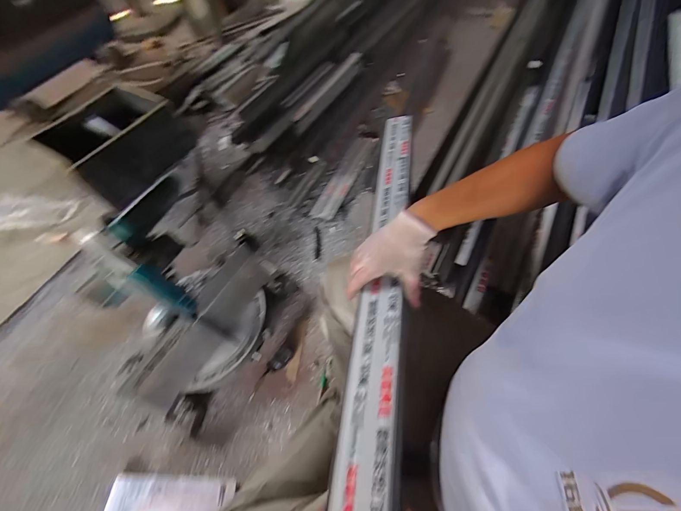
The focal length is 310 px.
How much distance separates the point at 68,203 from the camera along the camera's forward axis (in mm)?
1246

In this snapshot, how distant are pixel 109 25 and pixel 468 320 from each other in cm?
279.7

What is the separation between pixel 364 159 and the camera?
120.3 centimetres

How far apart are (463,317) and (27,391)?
1.18 meters

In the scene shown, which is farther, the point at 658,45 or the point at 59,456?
the point at 658,45

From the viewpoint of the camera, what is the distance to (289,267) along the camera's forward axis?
3.272 feet

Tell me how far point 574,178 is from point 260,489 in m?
0.64

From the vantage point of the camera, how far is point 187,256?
1.06m

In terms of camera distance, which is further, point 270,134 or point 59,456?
point 270,134

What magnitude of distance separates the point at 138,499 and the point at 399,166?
0.95 meters

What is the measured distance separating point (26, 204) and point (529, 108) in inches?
78.78

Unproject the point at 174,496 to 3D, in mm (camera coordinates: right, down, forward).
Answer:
(-372, 538, 687)

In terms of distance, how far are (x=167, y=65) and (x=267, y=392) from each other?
1.89m

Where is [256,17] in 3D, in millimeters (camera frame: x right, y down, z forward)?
(-504, -1427, 1847)

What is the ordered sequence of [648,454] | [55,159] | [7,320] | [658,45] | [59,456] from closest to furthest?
[648,454], [59,456], [7,320], [55,159], [658,45]

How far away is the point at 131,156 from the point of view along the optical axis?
119.2 centimetres

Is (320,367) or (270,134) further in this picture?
(270,134)

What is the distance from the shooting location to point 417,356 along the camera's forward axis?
531 mm

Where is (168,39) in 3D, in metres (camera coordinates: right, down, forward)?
(-1.134, -1.423, 2.022)

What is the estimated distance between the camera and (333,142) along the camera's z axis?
1207 mm

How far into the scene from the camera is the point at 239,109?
1315 mm

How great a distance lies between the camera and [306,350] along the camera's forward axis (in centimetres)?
85.6

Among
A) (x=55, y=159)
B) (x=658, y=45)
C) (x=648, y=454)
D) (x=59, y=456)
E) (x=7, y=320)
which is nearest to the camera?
(x=648, y=454)
